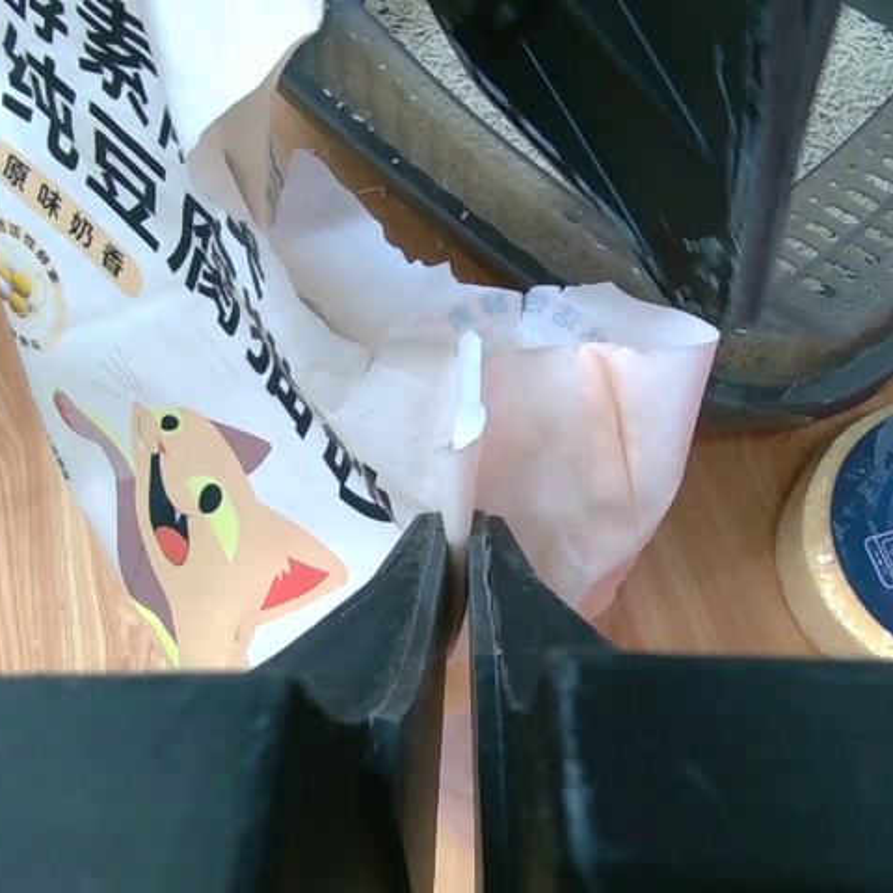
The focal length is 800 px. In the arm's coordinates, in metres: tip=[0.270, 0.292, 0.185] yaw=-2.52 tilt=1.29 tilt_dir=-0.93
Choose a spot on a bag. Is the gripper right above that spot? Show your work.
Bag: pixel (296, 391)
Spot straight below the gripper: (475, 665)
Offset right in the image ≈ -0.029 m
Offset up in the image ≈ 0.034 m
Image right, in the arm's axes = (cos(yaw), sin(yaw)) = (cos(-2.52), sin(-2.52)) = (-0.813, -0.582)
Image up, in the arm's axes = (-sin(yaw), cos(yaw)) = (0.582, -0.813)
Move = offset right * image right + offset up * image up = -0.029 * (-0.813, -0.582) + 0.034 * (0.582, -0.813) = (0.043, -0.011) m
New position = tip + move = (0.270, 0.292) + (0.043, -0.011) = (0.313, 0.281) m
Length of the move = sqrt(0.043^2 + (-0.011)^2) = 0.044 m
Lined up (within 0.02 m)? 0.044 >= 0.02, so no
